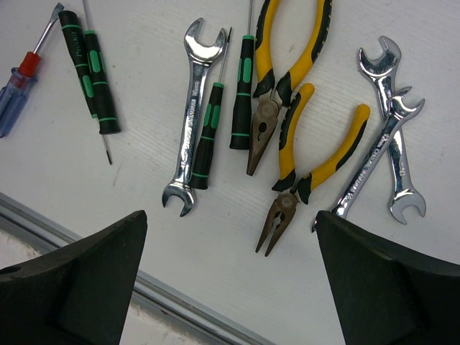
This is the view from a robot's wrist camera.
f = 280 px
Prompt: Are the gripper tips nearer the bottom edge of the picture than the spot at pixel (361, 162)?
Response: Yes.

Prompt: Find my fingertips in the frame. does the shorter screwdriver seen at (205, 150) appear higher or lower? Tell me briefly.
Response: The shorter screwdriver seen at (205, 150) is higher in the frame.

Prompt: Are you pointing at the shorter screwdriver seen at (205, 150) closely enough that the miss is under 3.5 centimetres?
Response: No.

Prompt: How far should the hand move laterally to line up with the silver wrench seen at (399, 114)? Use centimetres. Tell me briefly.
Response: Looks like 14.0 centimetres right.

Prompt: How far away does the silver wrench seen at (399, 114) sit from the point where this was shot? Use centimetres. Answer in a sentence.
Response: I'd say 23.1 centimetres.

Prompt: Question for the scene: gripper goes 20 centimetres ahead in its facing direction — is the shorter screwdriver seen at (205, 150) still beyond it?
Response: No.

